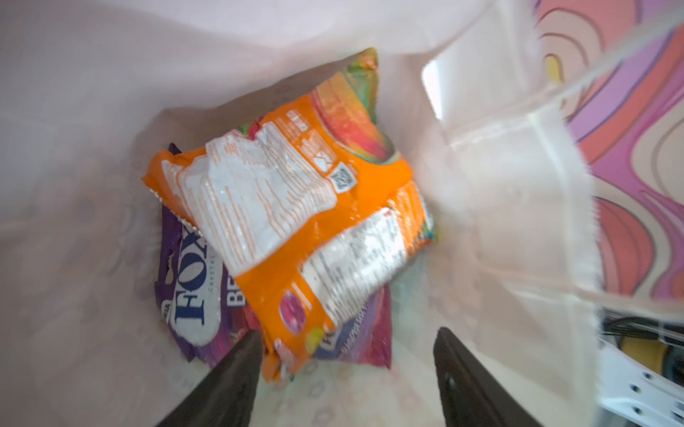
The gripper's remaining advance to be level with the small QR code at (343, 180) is 5.0 centimeters.
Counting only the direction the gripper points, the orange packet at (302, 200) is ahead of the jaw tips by 4.1 centimeters.
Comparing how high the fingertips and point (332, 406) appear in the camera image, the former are higher.
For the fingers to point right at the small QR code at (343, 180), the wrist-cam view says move up.
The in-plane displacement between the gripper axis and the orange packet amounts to 1.8 centimeters left and 4.1 centimeters up.
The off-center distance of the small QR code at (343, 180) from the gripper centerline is 0.1 centimeters right.
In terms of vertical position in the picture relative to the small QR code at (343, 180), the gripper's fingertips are further down.
